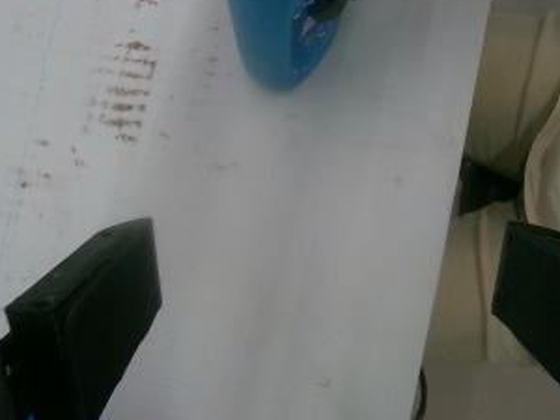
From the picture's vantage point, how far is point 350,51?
0.924 ft

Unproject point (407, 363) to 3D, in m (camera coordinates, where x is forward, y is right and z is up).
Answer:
(0.268, 0.085, -0.102)

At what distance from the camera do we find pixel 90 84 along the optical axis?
0.930 feet

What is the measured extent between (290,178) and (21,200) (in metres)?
0.187

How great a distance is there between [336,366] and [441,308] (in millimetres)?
167

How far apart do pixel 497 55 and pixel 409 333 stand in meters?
0.308

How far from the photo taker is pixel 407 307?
270 millimetres

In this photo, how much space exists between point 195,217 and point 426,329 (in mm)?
173

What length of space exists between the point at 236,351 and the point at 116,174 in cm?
14.6

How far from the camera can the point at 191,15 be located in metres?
0.285

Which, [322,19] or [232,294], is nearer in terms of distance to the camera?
[322,19]

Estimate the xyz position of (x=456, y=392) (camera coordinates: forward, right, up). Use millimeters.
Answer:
(883, 390, -405)

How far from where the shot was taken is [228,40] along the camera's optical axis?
284 mm

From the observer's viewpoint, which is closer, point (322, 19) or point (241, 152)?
point (322, 19)

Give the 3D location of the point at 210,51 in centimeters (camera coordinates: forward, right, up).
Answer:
(28.4, -4.9, 11.1)

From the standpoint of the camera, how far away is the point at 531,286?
0.271 ft

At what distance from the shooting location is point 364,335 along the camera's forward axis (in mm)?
270

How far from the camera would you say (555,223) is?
364 millimetres

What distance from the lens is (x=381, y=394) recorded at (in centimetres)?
26.7

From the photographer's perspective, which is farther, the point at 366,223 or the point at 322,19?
the point at 366,223

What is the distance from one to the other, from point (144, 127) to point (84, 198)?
64 millimetres
